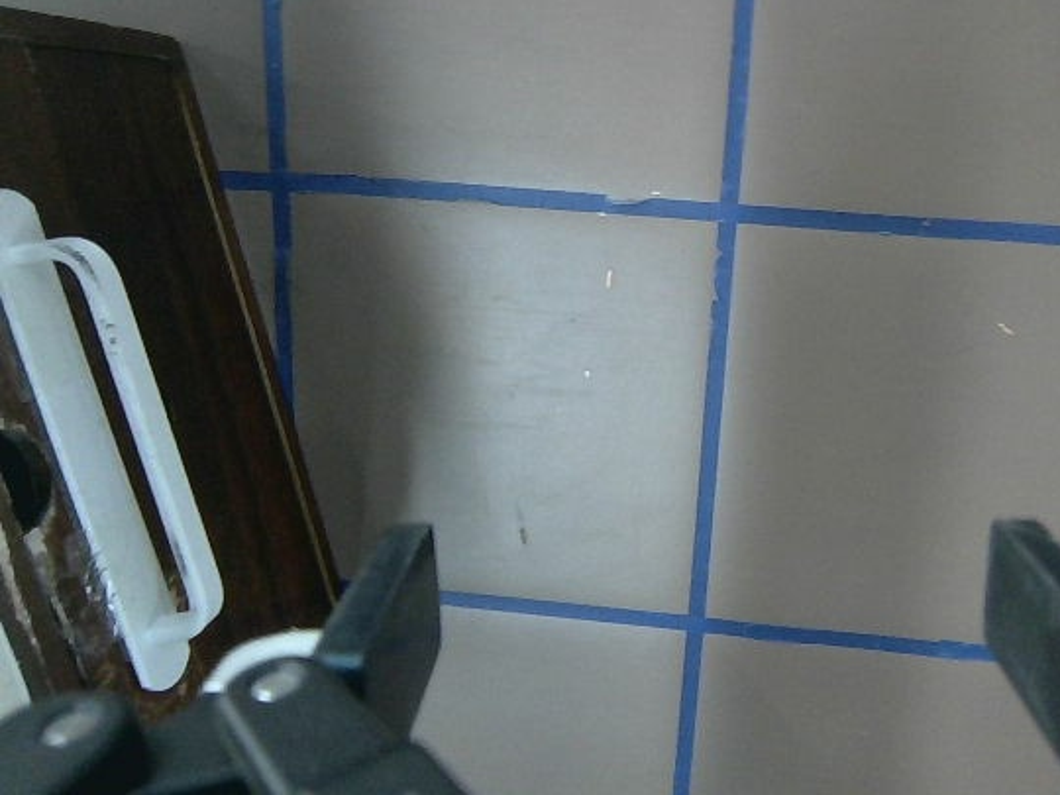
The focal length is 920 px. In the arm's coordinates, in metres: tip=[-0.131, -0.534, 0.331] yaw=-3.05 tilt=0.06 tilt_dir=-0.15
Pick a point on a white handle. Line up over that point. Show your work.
White handle: pixel (154, 629)
Spot straight below the gripper: (714, 274)
Error right in the picture ≈ -0.223 m
Error up in the picture ≈ -0.120 m
Picture right, in the arm's axes = (cos(yaw), sin(yaw)) = (cos(-3.05), sin(-3.05)) = (-0.996, -0.091)
Picture up, in the arm's axes = (-sin(yaw), cos(yaw)) = (0.091, -0.996)
Move = error right · picture right + error up · picture up = -0.223 · (-0.996, -0.091) + (-0.120) · (0.091, -0.996) = (0.211, 0.140) m
Goal = tip + move = (-0.131, -0.534) + (0.211, 0.140) = (0.080, -0.394) m
Distance to move = √(0.211² + 0.140²) = 0.253 m
Lined up already (within 0.02 m)? 0.253 ≥ 0.02, so no
